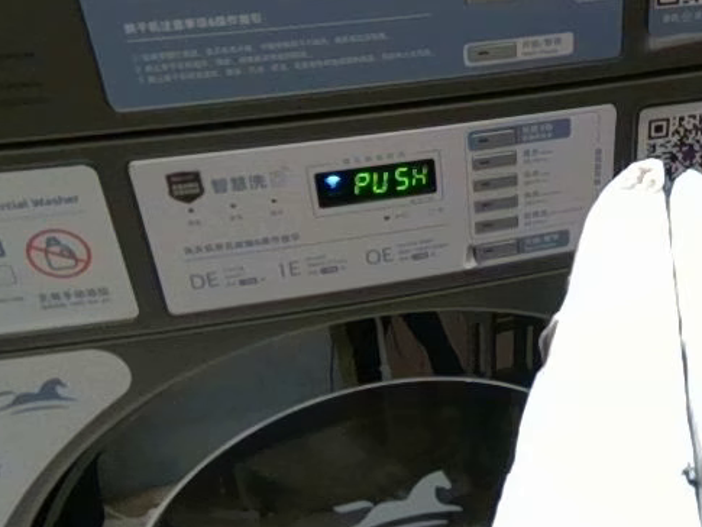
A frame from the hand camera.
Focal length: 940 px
Depth estimate for the surface at 307,38, please.
A: 250 cm
B: 52 cm
C: 114 cm
Answer:
B
Okay, how far behind the surface at 372,206 does the surface at 265,439 sit?
A: 11 cm
B: 6 cm
Answer:
A
Find the distance between the surface at 579,184 and the camera.
A: 27 cm
B: 59 cm
C: 127 cm
D: 13 cm
Answer:
B
